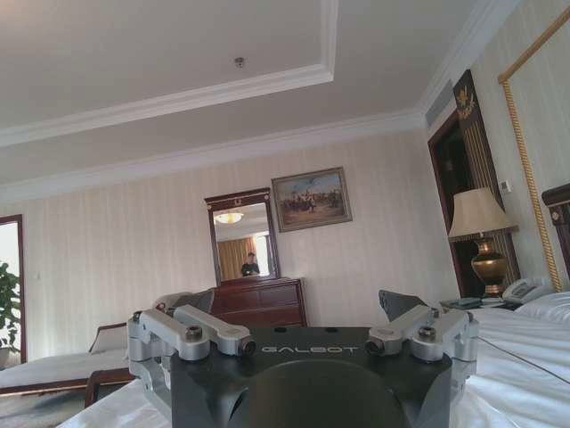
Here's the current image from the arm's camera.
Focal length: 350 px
Quick one: is the framed painting at x=312, y=200 under 3.9 feet wide?
yes
How far is the black cloth at x=248, y=269 from the framed painting at x=312, y=200? Round it.
approx. 3 feet
